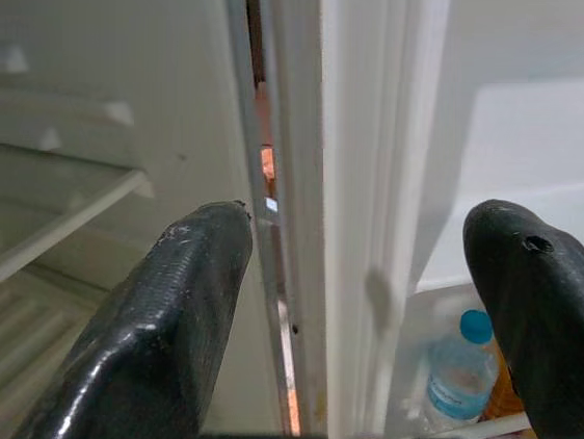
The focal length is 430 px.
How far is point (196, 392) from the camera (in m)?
0.070
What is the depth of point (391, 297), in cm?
24.5
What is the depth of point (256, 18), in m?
0.228
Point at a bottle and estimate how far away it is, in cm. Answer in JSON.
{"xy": [463, 362], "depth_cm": 38.9}
